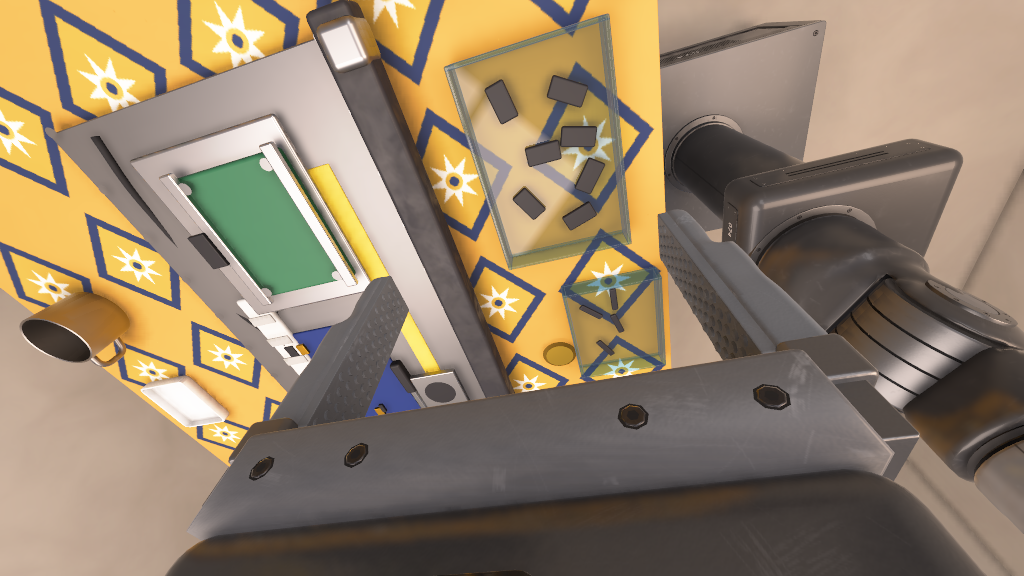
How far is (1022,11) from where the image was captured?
100.6 cm

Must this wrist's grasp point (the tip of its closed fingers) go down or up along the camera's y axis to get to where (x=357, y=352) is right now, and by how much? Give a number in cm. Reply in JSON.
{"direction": "down", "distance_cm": 3.1}

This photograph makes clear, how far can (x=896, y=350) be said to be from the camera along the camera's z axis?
362 millimetres

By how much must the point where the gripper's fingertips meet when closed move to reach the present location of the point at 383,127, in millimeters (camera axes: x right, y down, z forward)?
(-170, -198, 320)

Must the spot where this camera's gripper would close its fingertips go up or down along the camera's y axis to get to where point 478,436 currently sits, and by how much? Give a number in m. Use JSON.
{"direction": "down", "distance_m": 0.035}

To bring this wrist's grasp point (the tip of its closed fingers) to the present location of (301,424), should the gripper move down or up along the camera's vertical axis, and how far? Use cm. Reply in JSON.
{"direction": "down", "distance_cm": 4.6}

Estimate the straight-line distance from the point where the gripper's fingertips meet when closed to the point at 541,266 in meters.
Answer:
0.502

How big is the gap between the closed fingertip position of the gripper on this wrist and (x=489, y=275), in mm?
515

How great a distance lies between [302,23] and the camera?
460mm

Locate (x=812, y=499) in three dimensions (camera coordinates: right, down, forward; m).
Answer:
(0.036, 0.025, 0.044)

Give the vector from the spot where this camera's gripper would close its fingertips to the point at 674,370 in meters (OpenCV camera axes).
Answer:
(0.025, 0.024, -0.090)

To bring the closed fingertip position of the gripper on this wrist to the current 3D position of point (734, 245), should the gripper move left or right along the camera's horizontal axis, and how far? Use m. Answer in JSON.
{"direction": "right", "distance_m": 0.063}

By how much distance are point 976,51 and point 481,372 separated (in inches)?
65.93

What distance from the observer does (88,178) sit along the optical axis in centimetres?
58.4

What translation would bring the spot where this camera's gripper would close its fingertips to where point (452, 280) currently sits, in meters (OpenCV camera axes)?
(-0.102, -0.003, 0.453)

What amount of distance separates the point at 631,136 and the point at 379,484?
56.0 centimetres

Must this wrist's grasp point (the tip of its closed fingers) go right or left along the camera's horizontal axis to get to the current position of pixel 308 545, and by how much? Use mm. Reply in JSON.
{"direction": "left", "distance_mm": 35}

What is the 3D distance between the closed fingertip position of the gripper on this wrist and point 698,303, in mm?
70

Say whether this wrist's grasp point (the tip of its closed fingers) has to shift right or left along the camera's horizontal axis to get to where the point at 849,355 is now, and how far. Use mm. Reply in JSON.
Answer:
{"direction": "right", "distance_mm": 61}

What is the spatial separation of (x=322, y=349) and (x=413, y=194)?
436 mm
